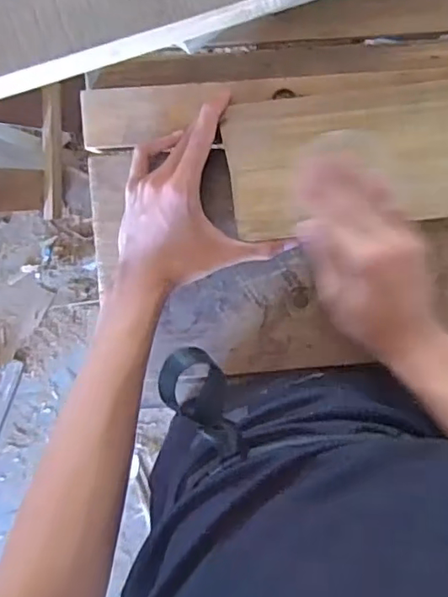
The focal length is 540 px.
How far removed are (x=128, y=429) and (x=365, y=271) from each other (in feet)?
0.701

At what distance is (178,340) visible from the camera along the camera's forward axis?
0.503 meters

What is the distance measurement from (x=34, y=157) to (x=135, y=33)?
109.5cm

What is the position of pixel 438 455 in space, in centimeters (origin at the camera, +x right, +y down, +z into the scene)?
(15.2, 10.9, 38.4)

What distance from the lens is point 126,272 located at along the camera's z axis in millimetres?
459

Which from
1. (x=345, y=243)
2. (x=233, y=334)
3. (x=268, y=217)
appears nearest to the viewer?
(x=345, y=243)

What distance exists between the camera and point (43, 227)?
1.412 m

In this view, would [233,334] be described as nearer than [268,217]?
No

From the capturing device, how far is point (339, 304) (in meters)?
0.416

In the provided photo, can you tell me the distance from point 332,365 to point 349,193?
0.161 m

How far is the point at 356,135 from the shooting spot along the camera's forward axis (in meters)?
0.421

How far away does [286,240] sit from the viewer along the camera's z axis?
45.3 centimetres

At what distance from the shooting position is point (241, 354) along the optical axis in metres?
0.503

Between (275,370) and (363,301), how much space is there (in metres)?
0.131

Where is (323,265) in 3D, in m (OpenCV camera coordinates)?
(0.079, -0.026, 0.419)

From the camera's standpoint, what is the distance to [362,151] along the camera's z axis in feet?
1.377

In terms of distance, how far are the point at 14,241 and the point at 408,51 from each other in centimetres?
117.7

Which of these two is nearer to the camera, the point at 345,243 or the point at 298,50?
the point at 345,243

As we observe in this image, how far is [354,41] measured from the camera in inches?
18.63

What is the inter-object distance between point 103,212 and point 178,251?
9.7 cm

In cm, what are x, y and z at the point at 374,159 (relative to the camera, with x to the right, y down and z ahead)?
(12.3, -11.3, 41.9)

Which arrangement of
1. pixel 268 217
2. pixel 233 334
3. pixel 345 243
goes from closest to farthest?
1. pixel 345 243
2. pixel 268 217
3. pixel 233 334
